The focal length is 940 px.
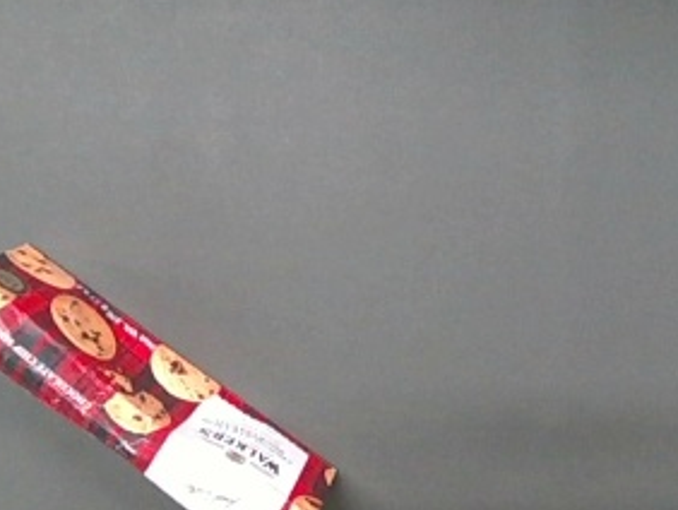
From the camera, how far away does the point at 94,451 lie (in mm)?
554

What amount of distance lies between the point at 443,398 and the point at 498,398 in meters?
0.03

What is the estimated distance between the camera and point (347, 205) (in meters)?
0.54

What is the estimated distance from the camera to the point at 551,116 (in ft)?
1.75

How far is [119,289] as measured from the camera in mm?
546

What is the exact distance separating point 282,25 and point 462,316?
7.61 inches

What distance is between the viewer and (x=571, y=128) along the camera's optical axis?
53.5 centimetres

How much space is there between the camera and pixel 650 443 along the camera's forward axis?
0.55 m

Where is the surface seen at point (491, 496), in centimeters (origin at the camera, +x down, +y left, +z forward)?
(14.7, -9.3, 55.2)

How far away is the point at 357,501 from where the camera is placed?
1.816ft

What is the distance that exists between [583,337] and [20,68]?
0.36 m

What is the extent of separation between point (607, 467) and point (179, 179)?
30.5cm

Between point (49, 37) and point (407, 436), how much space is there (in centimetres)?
30.6

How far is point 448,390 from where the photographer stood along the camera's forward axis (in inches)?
21.55

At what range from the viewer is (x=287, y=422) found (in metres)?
0.55

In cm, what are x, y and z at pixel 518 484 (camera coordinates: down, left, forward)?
(13.9, -10.8, 55.1)

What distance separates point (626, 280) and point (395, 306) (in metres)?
0.14

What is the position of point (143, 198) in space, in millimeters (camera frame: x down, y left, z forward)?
(-31, 112, 542)
